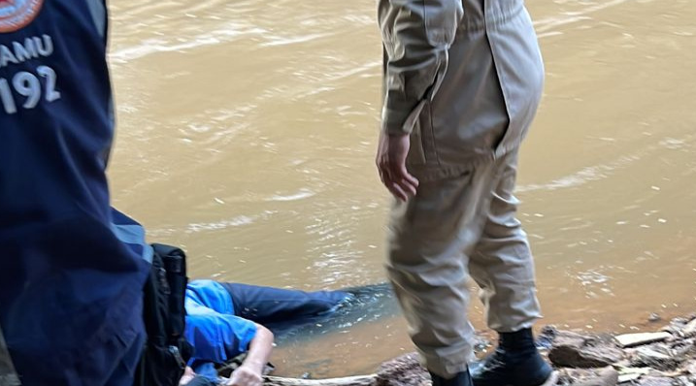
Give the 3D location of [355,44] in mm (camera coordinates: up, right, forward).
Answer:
(1262, 66, 8338)

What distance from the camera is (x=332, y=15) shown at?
9178 millimetres

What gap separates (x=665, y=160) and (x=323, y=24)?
3989 mm

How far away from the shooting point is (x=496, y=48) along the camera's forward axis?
2.62 meters

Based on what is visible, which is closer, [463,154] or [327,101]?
[463,154]

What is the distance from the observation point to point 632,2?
913 cm

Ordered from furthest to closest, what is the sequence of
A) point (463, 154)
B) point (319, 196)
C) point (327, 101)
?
point (327, 101) > point (319, 196) > point (463, 154)

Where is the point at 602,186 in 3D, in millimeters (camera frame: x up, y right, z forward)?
(36, 1450, 5567)

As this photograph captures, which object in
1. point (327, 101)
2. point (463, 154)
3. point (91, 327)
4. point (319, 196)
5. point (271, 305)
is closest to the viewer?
point (91, 327)

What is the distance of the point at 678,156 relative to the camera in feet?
19.2

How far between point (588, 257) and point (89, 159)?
11.9 feet

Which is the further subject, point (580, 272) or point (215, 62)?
point (215, 62)

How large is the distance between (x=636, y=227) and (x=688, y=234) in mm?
263

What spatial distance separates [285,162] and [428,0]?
12.7 ft

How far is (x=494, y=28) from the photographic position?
103 inches

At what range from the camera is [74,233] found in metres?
1.57

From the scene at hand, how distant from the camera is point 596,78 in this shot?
283 inches

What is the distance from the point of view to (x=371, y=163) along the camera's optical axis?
239 inches

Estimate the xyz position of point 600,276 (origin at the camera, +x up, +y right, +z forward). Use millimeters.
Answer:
(-401, 1206, 4661)

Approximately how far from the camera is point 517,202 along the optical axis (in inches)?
119

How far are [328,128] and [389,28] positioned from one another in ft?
13.7

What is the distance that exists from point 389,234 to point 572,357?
3.64 feet

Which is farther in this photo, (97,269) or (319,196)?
(319,196)
